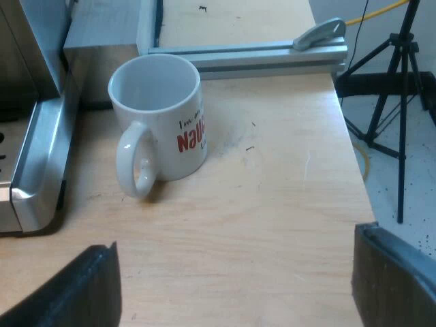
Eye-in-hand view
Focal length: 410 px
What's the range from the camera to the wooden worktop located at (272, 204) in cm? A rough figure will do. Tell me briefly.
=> The camera is 40 centimetres from the wooden worktop located at (272, 204).
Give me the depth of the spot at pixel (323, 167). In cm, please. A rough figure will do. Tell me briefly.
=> Looks like 42 centimetres.
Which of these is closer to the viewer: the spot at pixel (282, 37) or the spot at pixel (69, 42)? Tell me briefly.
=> The spot at pixel (69, 42), by the look of it.
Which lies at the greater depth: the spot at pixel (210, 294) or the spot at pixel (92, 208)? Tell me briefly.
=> The farther one is the spot at pixel (92, 208).
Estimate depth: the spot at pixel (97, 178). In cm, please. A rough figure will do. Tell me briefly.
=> About 42 centimetres.
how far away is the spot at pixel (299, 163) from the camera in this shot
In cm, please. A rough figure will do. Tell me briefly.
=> Close to 43 centimetres.
